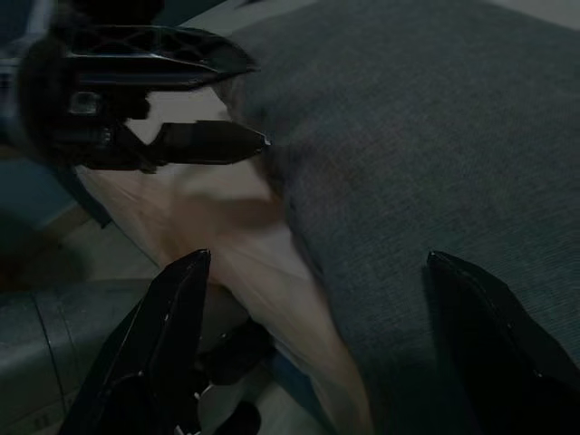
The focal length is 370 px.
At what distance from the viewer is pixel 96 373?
67 millimetres

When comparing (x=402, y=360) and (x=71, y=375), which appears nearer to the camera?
(x=402, y=360)

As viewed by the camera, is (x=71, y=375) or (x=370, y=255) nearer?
(x=370, y=255)

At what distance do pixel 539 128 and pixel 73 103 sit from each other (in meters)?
0.187

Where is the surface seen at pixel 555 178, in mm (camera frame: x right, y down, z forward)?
(93, -12, 128)

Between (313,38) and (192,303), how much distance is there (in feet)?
0.646

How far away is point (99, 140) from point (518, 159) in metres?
0.170

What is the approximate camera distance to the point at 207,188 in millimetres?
322

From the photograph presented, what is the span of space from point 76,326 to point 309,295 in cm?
17.7

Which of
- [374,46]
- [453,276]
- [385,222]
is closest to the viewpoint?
[453,276]

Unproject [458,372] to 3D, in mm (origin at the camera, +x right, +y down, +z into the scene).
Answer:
(42, 40, 91)

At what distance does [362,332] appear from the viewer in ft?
0.394

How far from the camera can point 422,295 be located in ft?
0.372

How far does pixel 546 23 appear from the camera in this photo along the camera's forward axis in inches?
7.98

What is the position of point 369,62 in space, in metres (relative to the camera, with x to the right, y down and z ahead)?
(0.042, -0.081, 0.197)

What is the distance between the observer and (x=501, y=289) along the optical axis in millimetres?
86

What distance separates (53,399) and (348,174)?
261mm

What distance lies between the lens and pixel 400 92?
17.2 cm

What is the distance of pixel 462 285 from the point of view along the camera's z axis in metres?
0.091

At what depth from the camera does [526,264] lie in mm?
112

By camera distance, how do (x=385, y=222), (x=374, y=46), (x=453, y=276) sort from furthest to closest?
(x=374, y=46) → (x=385, y=222) → (x=453, y=276)

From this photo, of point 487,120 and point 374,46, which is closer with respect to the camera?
point 487,120

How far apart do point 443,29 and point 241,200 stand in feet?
0.602
